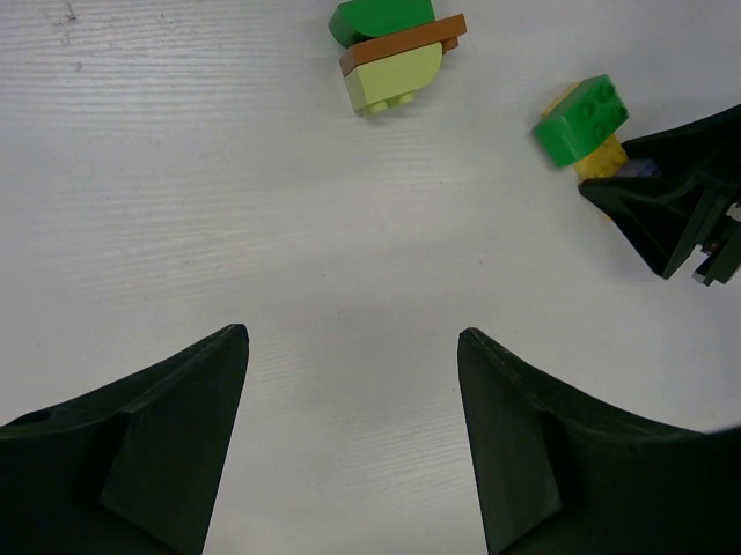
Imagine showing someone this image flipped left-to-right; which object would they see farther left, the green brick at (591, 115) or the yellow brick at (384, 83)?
The green brick
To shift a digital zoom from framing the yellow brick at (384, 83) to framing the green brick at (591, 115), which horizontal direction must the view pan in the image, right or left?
Right
